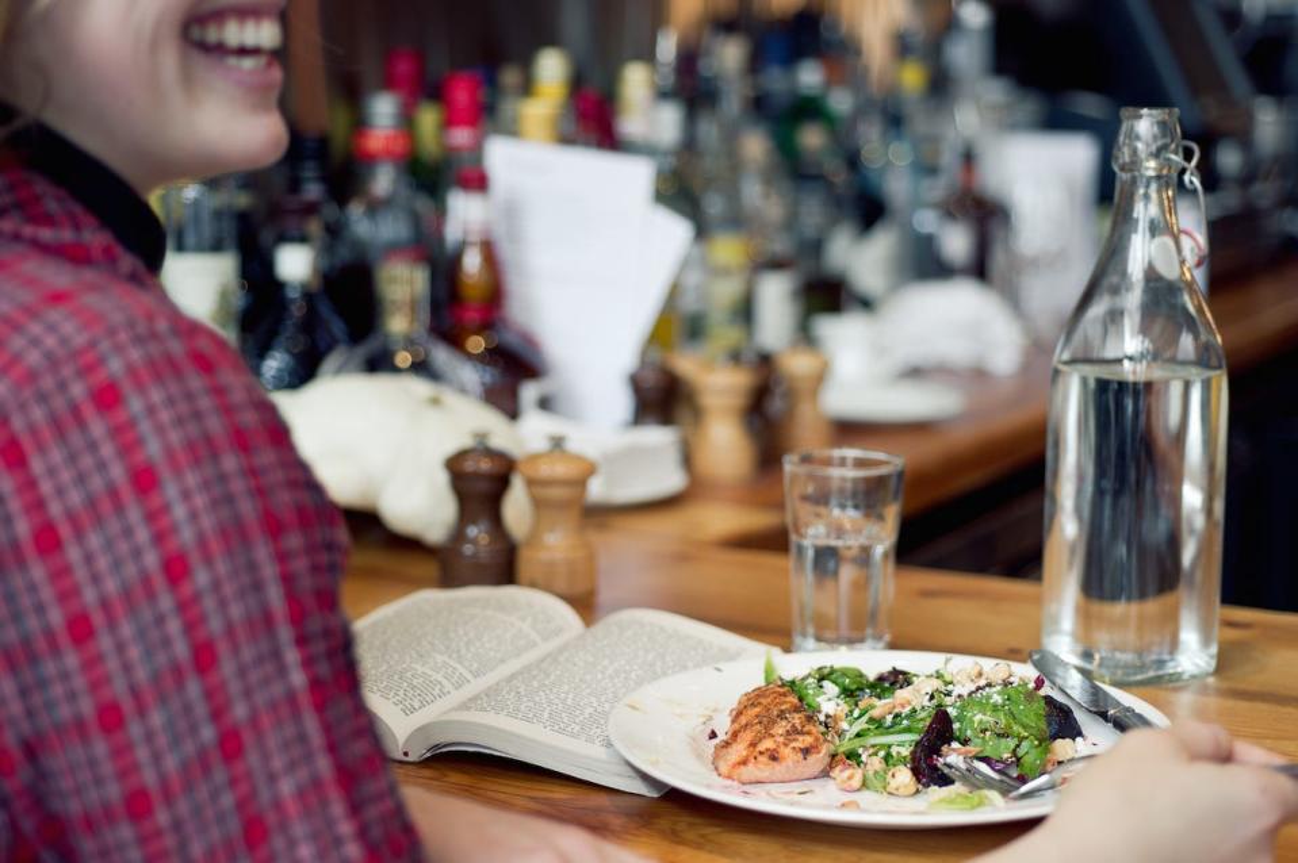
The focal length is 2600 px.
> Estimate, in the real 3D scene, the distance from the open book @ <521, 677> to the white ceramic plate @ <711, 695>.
About 0.10 meters.
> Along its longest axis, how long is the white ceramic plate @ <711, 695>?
About 0.27 meters.
